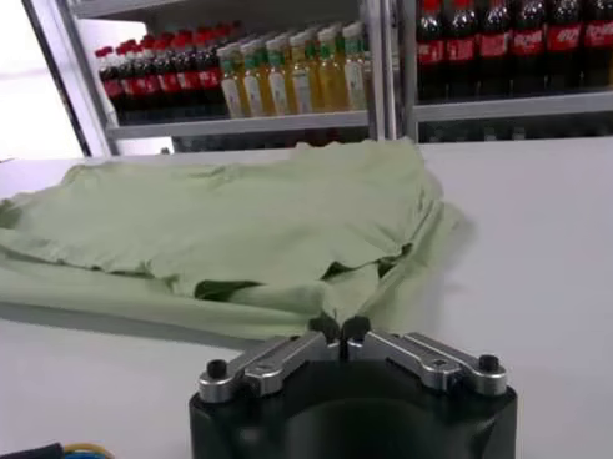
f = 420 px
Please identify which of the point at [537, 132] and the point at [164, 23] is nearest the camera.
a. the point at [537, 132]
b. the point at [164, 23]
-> a. the point at [537, 132]
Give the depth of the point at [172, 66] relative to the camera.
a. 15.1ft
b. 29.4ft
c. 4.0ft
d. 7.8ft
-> c. 4.0ft
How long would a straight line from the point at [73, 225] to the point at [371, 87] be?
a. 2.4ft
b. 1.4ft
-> a. 2.4ft
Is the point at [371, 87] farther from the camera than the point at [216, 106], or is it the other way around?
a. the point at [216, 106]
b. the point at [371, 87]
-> a. the point at [216, 106]
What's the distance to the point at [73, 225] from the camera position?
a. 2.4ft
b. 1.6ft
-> b. 1.6ft
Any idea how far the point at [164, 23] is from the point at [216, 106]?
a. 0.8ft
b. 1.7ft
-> b. 1.7ft
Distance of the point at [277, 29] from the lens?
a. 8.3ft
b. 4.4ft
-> b. 4.4ft
